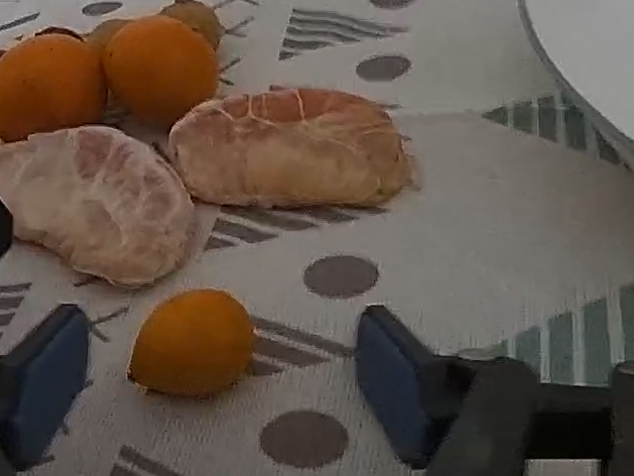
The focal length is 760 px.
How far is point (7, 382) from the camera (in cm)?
9.4
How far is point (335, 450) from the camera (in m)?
0.147
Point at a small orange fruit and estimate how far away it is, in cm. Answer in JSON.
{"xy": [196, 342], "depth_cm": 15.6}
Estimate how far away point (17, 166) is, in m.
0.228
